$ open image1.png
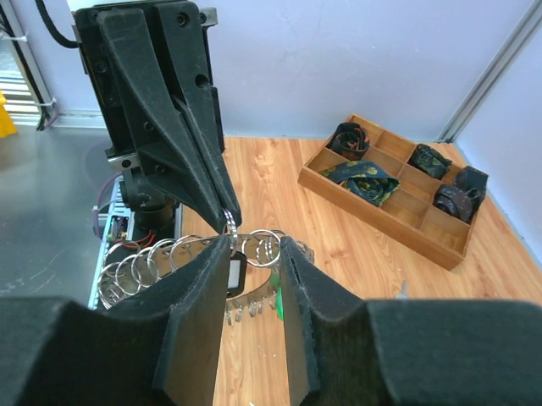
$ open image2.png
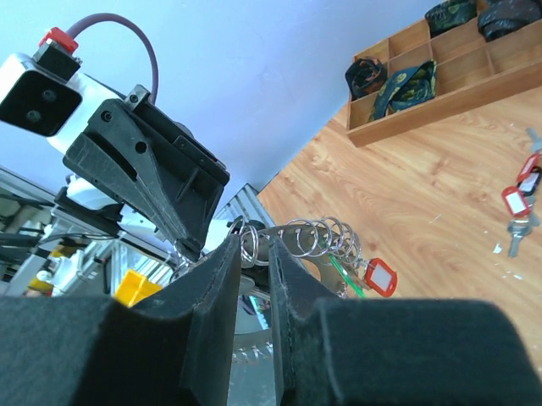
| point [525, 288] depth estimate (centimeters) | 38 |
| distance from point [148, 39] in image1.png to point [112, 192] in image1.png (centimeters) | 52 |
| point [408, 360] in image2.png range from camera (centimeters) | 3 |
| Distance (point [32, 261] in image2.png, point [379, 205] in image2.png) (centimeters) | 74 |
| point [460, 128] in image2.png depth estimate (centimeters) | 55 |
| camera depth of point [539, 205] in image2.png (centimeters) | 42 |
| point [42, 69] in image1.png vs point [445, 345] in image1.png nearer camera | point [445, 345] in image1.png |
